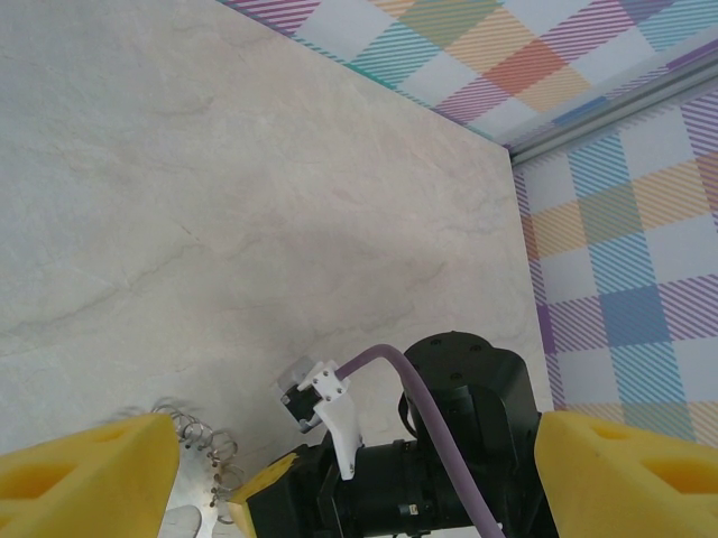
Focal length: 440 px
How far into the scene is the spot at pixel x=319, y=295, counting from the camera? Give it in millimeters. 446mm.
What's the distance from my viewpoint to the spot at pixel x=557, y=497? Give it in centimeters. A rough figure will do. 9cm.
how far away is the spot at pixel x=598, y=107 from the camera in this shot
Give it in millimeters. 731mm.
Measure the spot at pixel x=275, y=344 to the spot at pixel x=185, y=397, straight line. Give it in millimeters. 91mm.
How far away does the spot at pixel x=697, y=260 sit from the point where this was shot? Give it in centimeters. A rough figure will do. 64cm.
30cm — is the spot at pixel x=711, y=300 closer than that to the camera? No.
